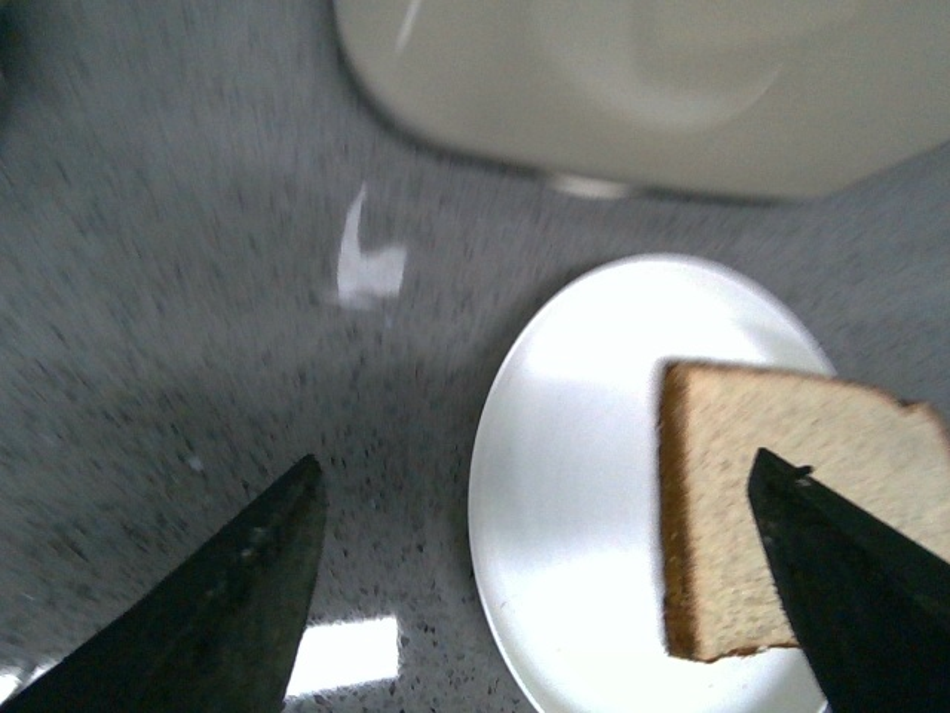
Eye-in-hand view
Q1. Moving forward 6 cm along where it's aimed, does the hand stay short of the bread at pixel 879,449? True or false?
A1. True

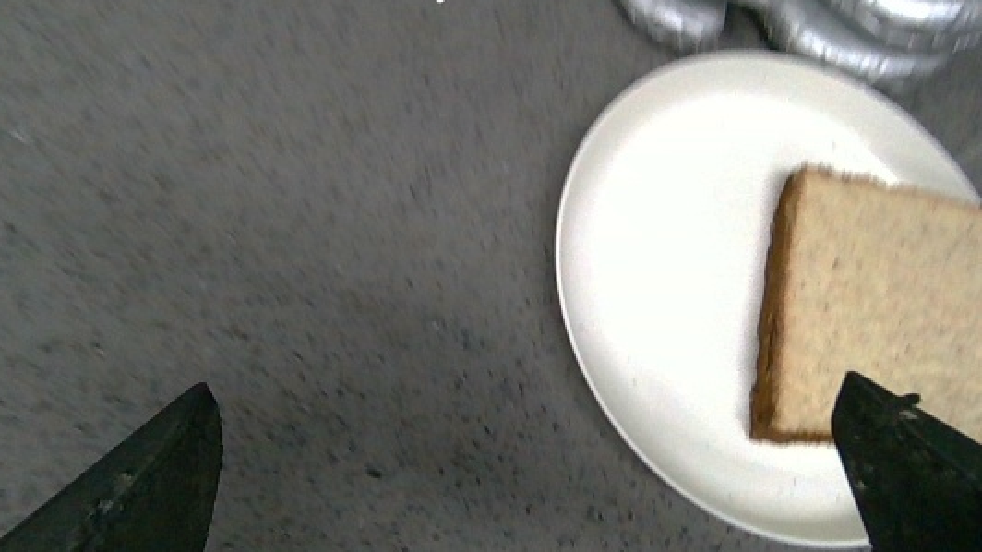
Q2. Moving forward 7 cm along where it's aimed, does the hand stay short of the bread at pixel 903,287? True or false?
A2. True

